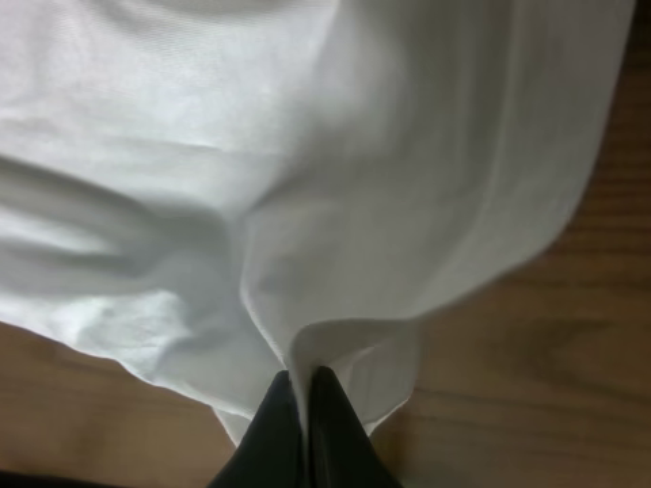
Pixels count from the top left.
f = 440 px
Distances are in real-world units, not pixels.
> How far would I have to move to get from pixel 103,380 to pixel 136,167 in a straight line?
Roughly 14 cm.
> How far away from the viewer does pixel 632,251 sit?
14 cm, roughly.
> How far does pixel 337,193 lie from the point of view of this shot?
That's 15 cm.
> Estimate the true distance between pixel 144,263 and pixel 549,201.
Roughly 15 cm.
